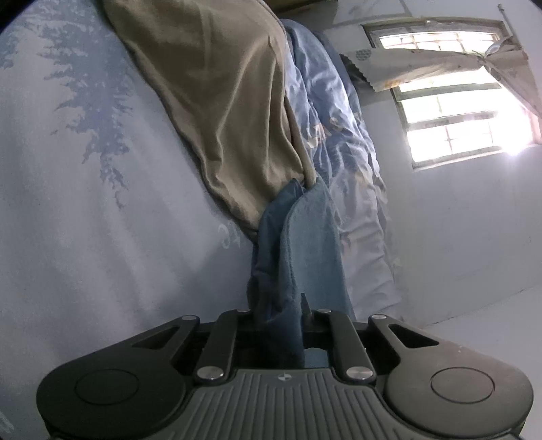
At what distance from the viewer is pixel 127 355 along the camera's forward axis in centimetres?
6.0

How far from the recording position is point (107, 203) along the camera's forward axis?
9.7 centimetres

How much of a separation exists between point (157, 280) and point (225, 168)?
0.372ft

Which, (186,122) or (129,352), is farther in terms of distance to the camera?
(186,122)

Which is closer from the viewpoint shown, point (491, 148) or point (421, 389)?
point (421, 389)

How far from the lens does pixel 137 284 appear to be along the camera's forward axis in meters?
0.107

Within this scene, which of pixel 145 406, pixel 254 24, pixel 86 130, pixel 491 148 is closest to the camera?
pixel 145 406

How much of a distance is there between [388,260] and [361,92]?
0.905 meters

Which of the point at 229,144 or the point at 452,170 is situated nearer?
the point at 229,144

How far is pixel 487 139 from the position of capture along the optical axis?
3.850 ft

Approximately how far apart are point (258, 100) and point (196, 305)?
0.172m

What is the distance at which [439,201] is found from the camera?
1.307 m

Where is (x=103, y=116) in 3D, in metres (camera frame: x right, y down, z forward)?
(-0.095, -0.063, 0.097)

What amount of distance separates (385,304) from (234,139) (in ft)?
3.411

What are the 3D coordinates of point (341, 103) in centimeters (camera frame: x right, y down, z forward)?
(23.1, -53.0, 88.1)

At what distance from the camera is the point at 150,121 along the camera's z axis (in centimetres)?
13.4

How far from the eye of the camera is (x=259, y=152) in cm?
22.8

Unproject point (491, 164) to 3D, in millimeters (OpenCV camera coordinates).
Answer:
(1314, -460, 1139)

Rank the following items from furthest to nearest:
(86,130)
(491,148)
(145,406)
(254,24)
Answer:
(491,148)
(254,24)
(86,130)
(145,406)

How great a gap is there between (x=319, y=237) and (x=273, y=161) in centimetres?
10.6

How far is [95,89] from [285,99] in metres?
0.252

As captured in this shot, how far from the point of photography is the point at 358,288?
93.0 centimetres

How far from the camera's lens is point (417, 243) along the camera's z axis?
1.416 metres
